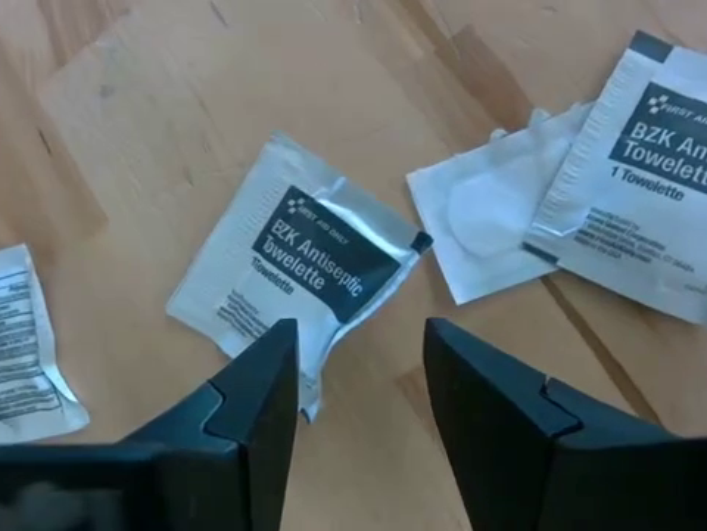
Input: More than 2.6 inches between the camera and the point at (267,242)? (yes/no)
Output: Yes.
Input: What is the direct line distance between the point at (519,269) and the point at (267,242)? Answer in inches.
Output: 2.5 inches.
Input: Guess how far the point at (594,67) is from the lens. Answer in inches.
Output: 4.6 inches.
Input: distance camera the point at (519,269)
Answer in inches.
Output: 4.6 inches.
